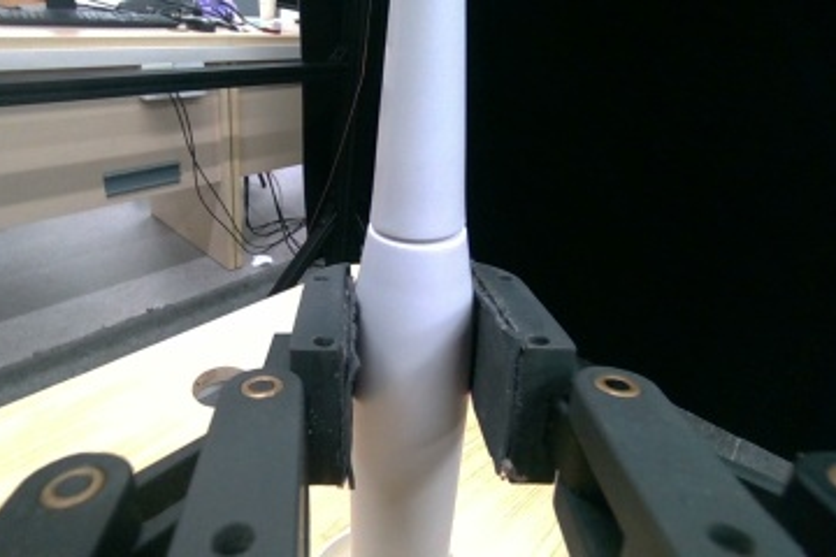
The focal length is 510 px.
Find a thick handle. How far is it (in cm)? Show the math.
Position in the image: (419, 384)
Opposite edges: (359, 277), (470, 280)
Span in pixels = sqrt((470 - 359)^2 + (280 - 277)^2) = 111 px
Actual span ≈ 2.0 cm
Depth = focal length * actual span / span in pixels = 510 * 2.0 / 111 = 9.2 cm
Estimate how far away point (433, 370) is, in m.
0.093
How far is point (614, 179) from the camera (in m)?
0.743
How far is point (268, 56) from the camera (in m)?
1.447
